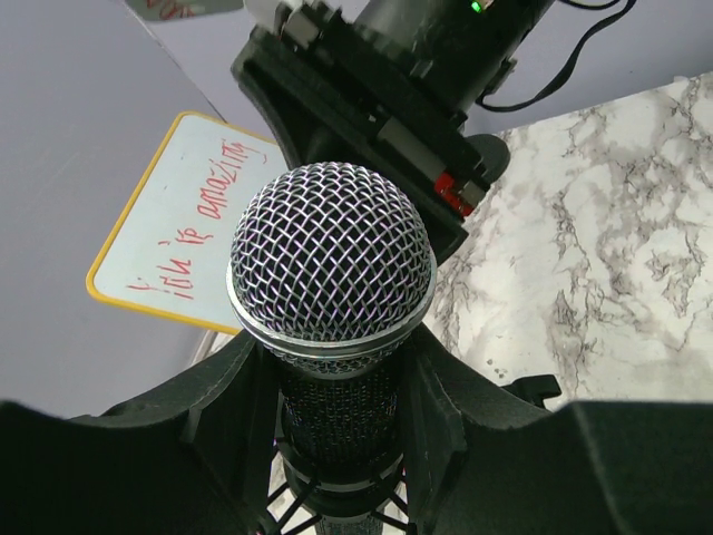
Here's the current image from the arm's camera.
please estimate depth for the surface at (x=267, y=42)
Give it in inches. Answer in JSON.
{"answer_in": 5.3}
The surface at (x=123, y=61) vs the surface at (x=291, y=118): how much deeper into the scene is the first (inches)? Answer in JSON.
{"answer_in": 19.3}
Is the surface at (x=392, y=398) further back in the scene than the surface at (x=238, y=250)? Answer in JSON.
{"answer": true}
